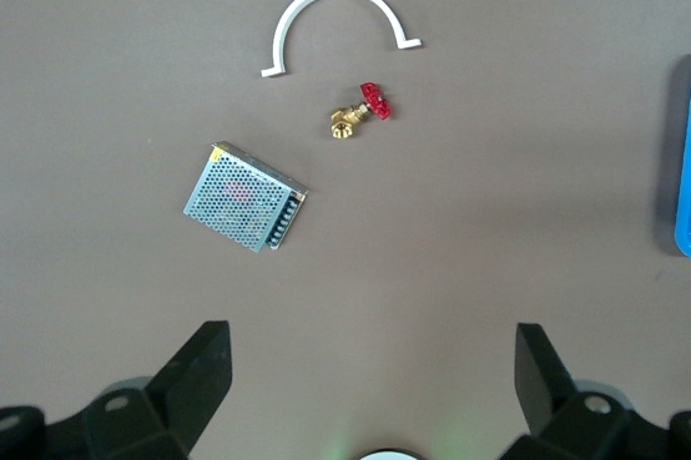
Up or down relative to the camera picture to get the arm pointing at the red valve handle near <372, 96>? up
Q: lateral offset of the red valve handle near <372, 96> from the end effector's fingertips. left 27 mm
How far must the end effector move forward until its tips are level with the red valve handle near <372, 96>? ~422 mm
